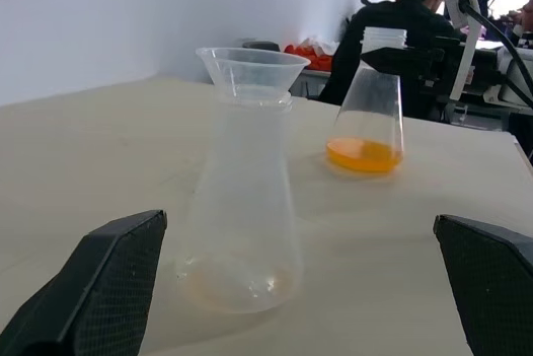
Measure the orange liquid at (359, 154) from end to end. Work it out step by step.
Real size ≈ 8.0 cm
Edge pixels: (327, 148), (398, 163)
Apparent size = sqrt((398 - 327)^2 + (163 - 148)^2) = 73 px
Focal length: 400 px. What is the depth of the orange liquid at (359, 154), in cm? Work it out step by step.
Depth = focal length * real size / apparent size = 400 * 8.0 / 73 = 43.8 cm
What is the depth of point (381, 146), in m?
0.42
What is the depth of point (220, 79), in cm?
18.6
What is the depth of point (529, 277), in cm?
6.7
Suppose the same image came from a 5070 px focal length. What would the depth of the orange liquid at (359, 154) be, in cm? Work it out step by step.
Depth = focal length * real size / apparent size = 5070 * 8.0 / 73 = 555.6 cm
